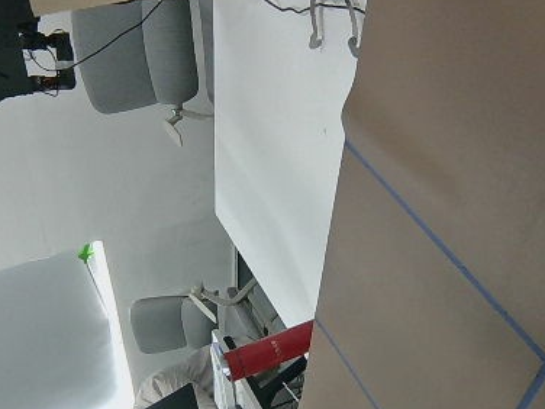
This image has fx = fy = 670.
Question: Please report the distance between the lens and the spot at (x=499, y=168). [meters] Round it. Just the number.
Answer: 0.67

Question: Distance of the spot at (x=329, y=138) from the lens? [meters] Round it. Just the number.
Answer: 1.19

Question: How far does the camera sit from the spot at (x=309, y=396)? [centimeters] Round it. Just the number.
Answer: 135

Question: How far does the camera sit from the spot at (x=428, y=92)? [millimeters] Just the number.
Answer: 735

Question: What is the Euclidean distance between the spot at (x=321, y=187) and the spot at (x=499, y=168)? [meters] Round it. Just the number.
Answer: 0.63

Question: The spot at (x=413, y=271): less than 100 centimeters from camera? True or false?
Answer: True.

